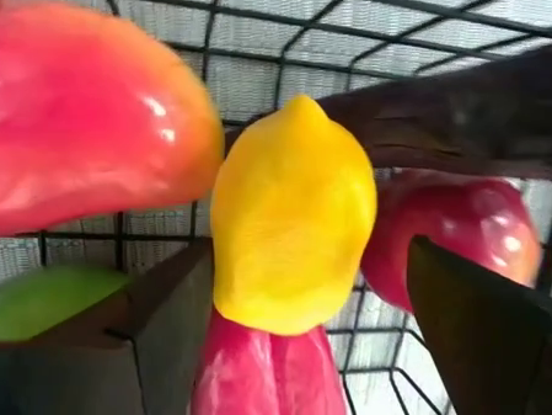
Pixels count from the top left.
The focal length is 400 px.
The gripper backs away from the green apple by moving to the right.
To avoid the red fruit at (55, 126), the gripper should sidestep right.
the on-screen vertical direction for getting the green apple to the red fruit at (55, 126) is up
